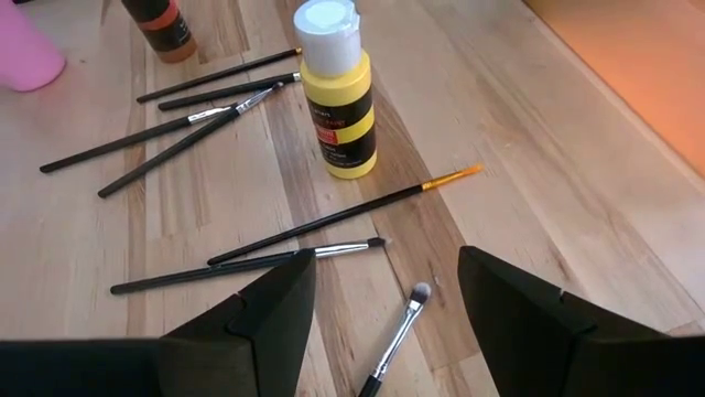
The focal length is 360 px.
A guess about which side of the pink bottle near x=33, y=62 the yellow bottle near x=336, y=70 is on turned out correct. Which side was guessed, left or right? Return JSON.
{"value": "right"}
If the pink bottle near x=33, y=62 were exchanged with the yellow bottle near x=336, y=70, would the pink bottle near x=33, y=62 have to travel rightward in the camera's view? Return JSON.
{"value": "yes"}
Sweeping right in the camera image, does the gripper travel away from or toward the brown bottle near x=165, y=34? Return JSON.
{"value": "away from"}
For 'the gripper does not have the brown bottle near x=165, y=34 on its ___ side' to be inaccurate in the camera view, which word goes in the blank, right or left? Return JSON.
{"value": "left"}
